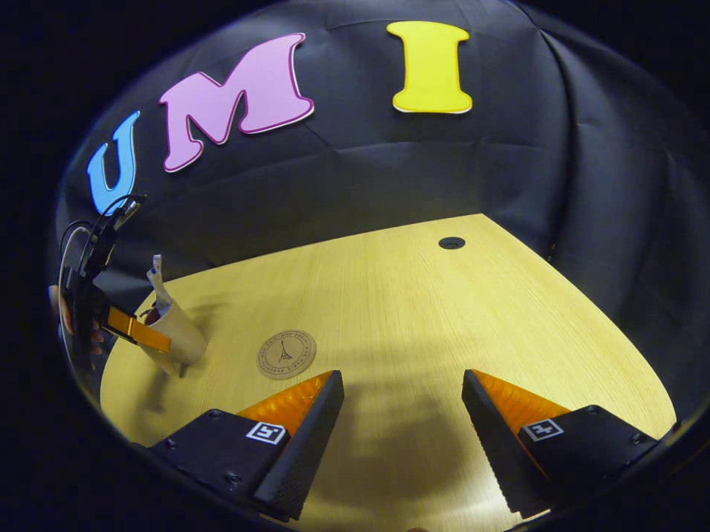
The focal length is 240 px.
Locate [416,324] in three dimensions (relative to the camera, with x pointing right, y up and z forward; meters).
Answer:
(0.078, -0.086, 0.294)

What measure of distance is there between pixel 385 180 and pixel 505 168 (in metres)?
0.295

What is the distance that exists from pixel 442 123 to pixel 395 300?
16.45 inches

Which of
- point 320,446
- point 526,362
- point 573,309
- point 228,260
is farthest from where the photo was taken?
point 228,260

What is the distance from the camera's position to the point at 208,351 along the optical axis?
1.089 feet

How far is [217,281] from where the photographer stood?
56.5cm

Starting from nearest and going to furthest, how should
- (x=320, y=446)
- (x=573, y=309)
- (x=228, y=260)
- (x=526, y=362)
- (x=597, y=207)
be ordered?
1. (x=320, y=446)
2. (x=526, y=362)
3. (x=573, y=309)
4. (x=597, y=207)
5. (x=228, y=260)

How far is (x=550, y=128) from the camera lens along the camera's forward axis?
12.73 inches

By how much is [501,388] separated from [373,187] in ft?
1.617

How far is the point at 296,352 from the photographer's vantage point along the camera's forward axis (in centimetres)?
29.8

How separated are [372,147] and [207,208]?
422mm

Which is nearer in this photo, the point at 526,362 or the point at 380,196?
the point at 526,362

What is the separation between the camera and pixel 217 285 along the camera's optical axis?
544 mm

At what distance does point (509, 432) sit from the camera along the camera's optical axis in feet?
0.187

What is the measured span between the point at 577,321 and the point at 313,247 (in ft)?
1.859

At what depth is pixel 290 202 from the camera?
1.704ft

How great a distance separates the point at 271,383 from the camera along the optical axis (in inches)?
10.16

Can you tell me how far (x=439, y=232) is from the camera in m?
0.507

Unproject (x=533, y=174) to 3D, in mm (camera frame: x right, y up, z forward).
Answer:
(427, 268, 427)

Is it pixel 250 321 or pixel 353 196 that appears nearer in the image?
pixel 250 321

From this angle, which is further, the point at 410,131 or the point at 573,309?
the point at 410,131

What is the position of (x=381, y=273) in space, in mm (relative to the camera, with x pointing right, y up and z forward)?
(48, -16, 419)

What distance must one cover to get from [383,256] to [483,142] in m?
0.371
